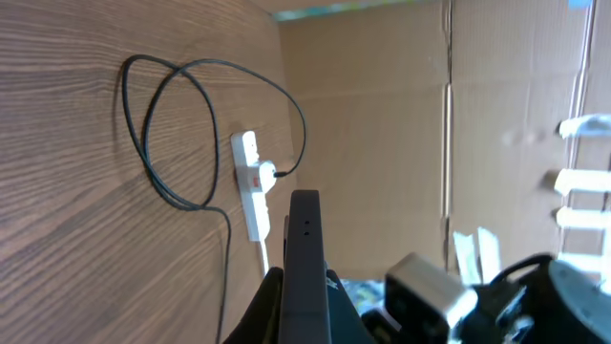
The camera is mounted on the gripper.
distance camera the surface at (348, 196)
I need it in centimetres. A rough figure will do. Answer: 95
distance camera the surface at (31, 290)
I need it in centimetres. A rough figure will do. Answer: 22
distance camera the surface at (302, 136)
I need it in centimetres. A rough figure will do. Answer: 92
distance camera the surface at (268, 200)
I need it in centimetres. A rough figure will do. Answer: 71
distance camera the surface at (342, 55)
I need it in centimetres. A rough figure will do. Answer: 84
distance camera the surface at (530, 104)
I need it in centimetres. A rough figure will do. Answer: 79
